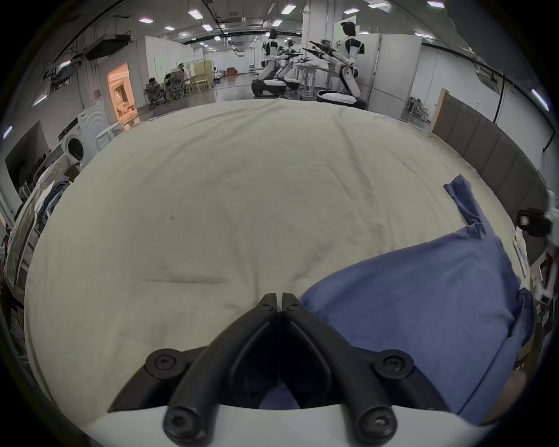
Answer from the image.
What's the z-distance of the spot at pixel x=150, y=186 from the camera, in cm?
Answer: I'd estimate 20.9 cm.
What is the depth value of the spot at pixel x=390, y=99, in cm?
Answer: Estimated at 182.7 cm.
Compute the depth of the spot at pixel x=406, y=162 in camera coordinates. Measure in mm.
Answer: It's roughly 298 mm from the lens.
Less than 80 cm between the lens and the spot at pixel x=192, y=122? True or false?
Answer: true
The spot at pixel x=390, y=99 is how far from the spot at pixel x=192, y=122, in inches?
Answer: Roughly 123.1 in in a straight line.
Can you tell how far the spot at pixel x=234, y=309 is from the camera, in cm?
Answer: I'd estimate 11.6 cm.
